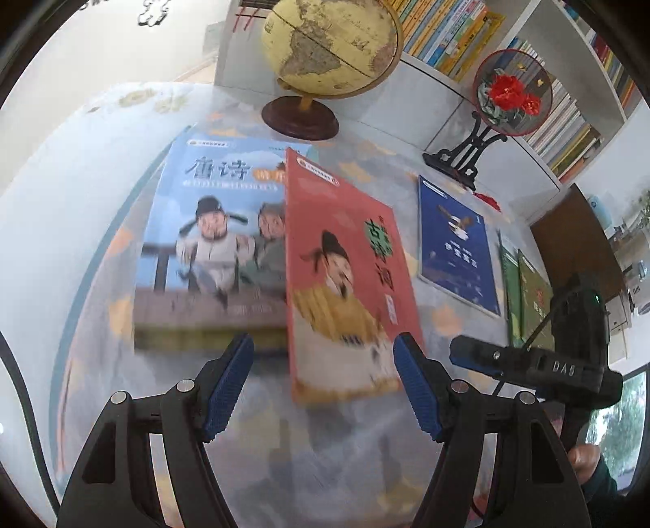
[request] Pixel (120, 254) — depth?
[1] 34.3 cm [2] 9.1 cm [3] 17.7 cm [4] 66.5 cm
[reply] 3
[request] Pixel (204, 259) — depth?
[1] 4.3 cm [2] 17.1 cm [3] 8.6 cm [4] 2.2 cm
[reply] 2
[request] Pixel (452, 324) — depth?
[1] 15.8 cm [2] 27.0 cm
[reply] 2
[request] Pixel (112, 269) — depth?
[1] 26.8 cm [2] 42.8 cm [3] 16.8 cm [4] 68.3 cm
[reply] 3
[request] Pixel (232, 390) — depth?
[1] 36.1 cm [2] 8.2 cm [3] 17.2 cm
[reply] 2
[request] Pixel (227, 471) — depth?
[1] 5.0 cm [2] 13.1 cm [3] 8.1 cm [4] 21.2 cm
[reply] 2
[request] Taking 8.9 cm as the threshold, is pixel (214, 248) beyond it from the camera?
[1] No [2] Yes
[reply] 2
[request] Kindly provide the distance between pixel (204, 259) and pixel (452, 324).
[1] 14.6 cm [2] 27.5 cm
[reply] 2
